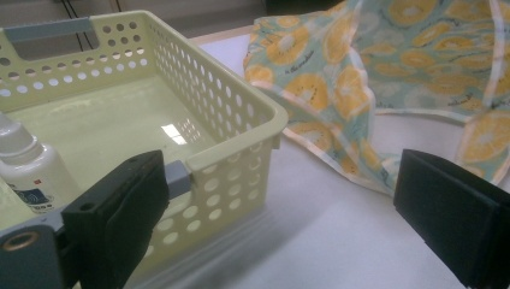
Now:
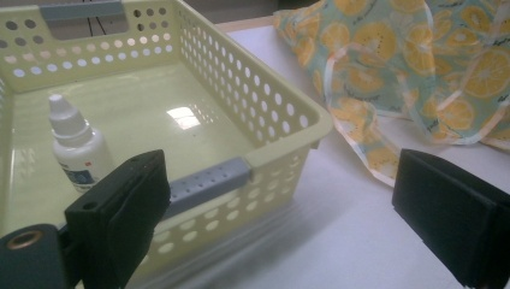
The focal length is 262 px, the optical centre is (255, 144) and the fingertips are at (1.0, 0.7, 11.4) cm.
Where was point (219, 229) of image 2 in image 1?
[181, 241]
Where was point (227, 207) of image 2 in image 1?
[184, 217]
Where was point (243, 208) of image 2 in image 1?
[205, 218]
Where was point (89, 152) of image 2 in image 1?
[38, 170]
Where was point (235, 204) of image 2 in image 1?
[192, 213]
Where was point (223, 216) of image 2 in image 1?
[181, 227]
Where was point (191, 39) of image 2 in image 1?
[162, 50]
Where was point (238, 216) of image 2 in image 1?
[201, 226]
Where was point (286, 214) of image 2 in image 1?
[258, 221]
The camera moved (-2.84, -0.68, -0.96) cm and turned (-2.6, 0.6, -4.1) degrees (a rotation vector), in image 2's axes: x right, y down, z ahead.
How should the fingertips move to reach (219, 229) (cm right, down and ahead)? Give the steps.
In image 1: (181, 241)
Lens distortion: small
Corrected for the turn = (181, 241) rotated by (2.6, -0.6, 4.1) degrees = (173, 222)
Shift in x = 173 − 219 = -46 px
Pixels from centre = 173 − 255 = -82 px
Depth = (focal length × move right − pixels from centre × move ahead) / shift = (262 × (-2.84) − (-82) × (-0.96)) / (-46) = (-744.08 − 78.72) / (-46) = -822.8 / (-46) = 17.9 cm
Right of the camera = (x − centre x) × depth / focal length = (219 − 255) × 17.9 / 262 = -2.5 cm
Down from the camera = (y − centre y) × depth / focal length = (229 − 144) × 17.9 / 262 = 5.8 cm
From the fingertips = (right, down, depth) − fingertips = (-2.5, 5.8, 17.9) − (1.0, 0.7, 11.4) = (-3.5, 5.1, 6.5) cm
Between the fingers? no
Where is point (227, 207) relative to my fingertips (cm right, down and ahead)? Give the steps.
In image 1: (184, 217)
Lens distortion: small
Corrected for the turn = (184, 217) rotated by (2.6, -0.6, 4.1) degrees = (177, 199)
Shift in x = 177 − 227 = -50 px
Pixels from centre = 177 − 255 = -78 px
Depth = (focal length × move right − pixels from centre × move ahead) / shift = (262 × (-2.84) − (-78) × (-0.96)) / (-50) = (-744.08 − 74.88) / (-50) = -818.96 / (-50) = 16.4 cm
Right of the camera = (x − centre x) × depth / focal length = (227 − 255) × 16.4 / 262 = -1.8 cm
Down from the camera = (y − centre y) × depth / focal length = (207 − 144) × 16.4 / 262 = 3.9 cm
From the fingertips = (right, down, depth) − fingertips = (-1.8, 3.9, 16.4) − (1.0, 0.7, 11.4) = (-2.8, 3.2, 5.0) cm
Between the fingers? no
